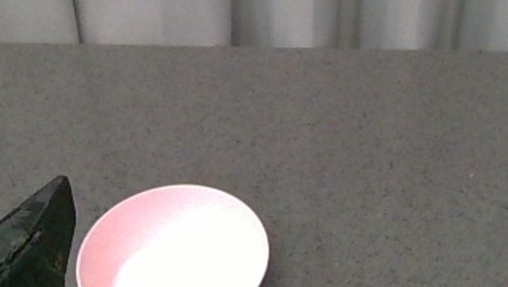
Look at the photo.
Must the end effector translate rightward to align with the bowl located at (174, 260)?
=> no
Along the approach axis only, how far from the fingertips to the bowl located at (174, 260)?
=> approximately 23.7 centimetres
